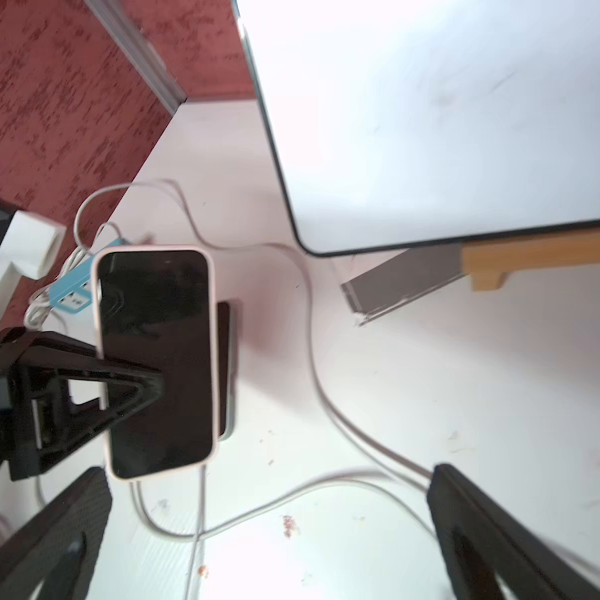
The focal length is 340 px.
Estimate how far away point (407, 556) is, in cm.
24.9
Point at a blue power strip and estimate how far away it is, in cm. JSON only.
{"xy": [71, 296], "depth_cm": 53.2}
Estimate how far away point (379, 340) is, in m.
0.32
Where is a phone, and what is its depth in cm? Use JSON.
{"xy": [155, 307], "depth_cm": 21.9}
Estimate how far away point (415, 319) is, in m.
0.31
